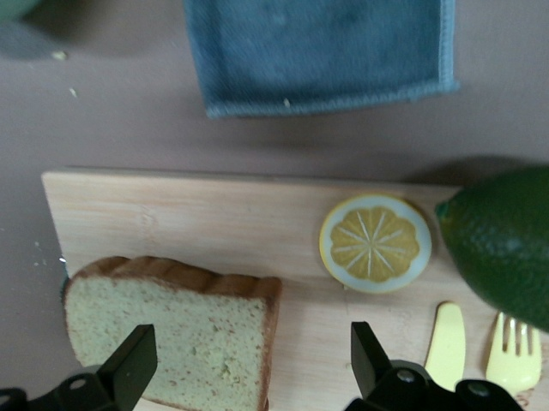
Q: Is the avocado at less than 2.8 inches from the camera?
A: Nope
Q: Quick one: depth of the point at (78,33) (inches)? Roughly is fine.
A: 7
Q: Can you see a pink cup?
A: Nope
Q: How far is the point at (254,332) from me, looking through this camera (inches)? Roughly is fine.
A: 8
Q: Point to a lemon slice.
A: (374,243)
